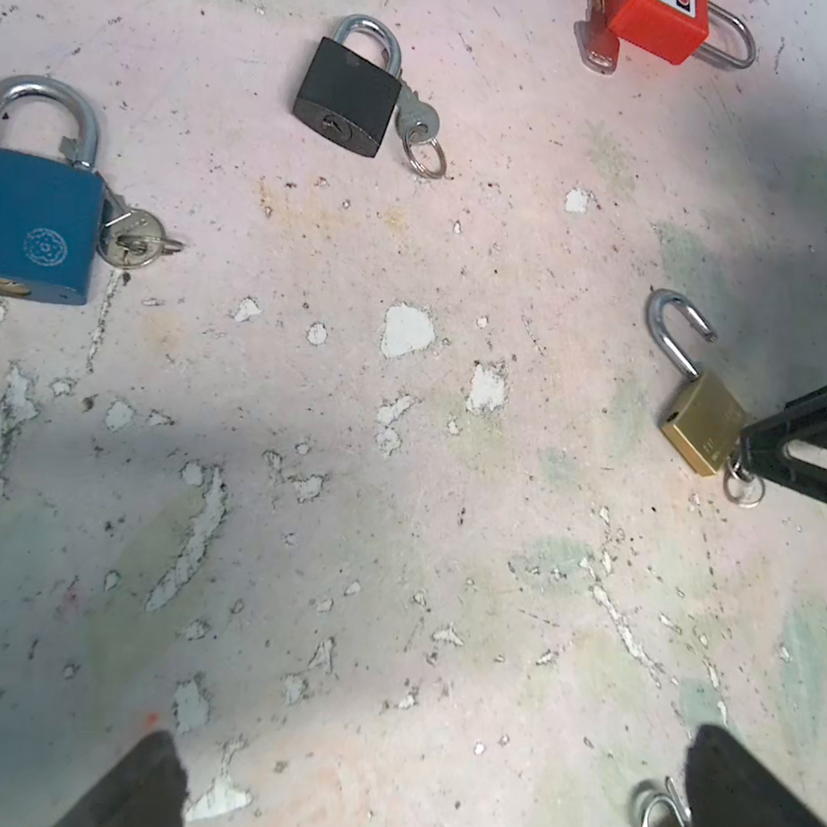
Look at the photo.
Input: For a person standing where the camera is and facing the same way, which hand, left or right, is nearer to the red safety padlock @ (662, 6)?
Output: right
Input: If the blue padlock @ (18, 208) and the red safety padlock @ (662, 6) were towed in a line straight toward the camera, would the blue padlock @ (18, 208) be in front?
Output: yes
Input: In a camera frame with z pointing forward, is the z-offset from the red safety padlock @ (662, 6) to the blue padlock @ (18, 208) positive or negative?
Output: negative
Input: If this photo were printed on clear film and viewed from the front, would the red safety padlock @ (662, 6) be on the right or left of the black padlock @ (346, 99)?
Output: right
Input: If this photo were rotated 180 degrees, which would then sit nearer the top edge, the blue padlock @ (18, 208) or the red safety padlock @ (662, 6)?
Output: the blue padlock
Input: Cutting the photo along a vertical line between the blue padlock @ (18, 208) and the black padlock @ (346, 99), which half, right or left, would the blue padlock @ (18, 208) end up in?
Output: left
